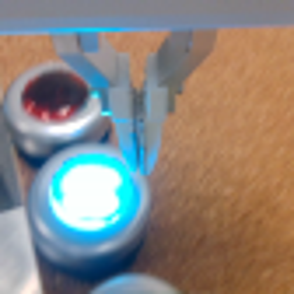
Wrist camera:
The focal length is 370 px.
Q: camera to the blue light @ (89, 190) distance pls
[mm] A rough figure will do. Use a full sentence.
A: In this image, the depth of the blue light @ (89, 190) is roughly 196 mm.
Q: open gripper how much for the blue light @ (89, 190) (mm)? A rough figure will do. Use a full sentence.
A: Edge to edge, the blue light @ (89, 190) spans 43 mm.
